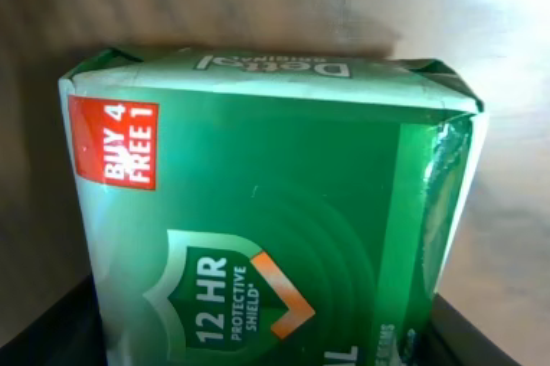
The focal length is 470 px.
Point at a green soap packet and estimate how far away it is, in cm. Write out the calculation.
Pixel: (274, 167)
Opposite edges: (84, 219), (458, 219)
Apparent span = 458 - 84 = 374 px
Real span ≈ 5.0 cm
Distance = focal length × real span / apparent span = 470 × 5.0 / 374 = 6.3 cm
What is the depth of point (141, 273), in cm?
6.4
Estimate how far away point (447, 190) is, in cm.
5.8
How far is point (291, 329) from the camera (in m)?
0.064
